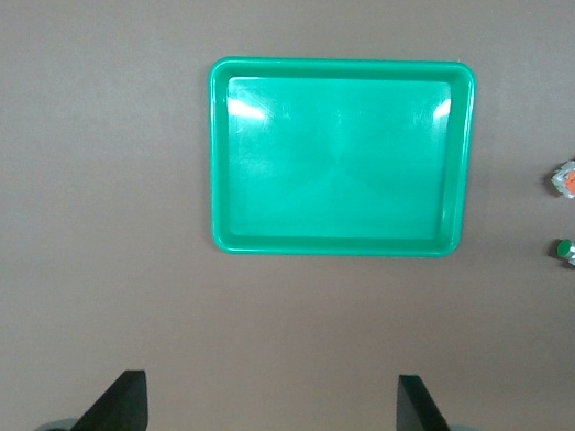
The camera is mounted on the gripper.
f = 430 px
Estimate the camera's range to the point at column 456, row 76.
21.5 in
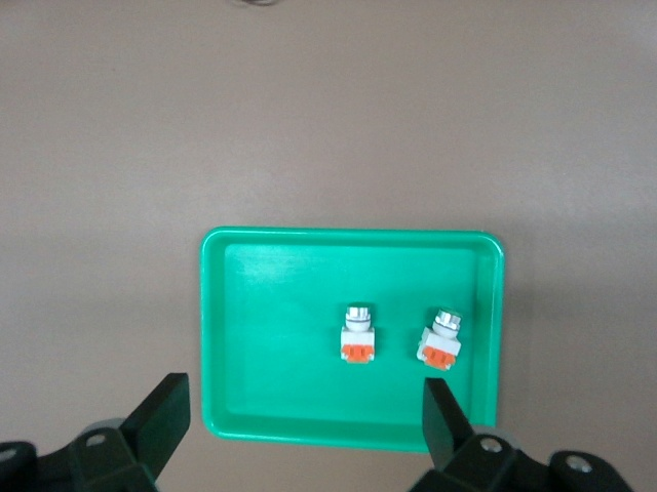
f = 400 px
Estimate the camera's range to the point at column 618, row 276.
17.4 in
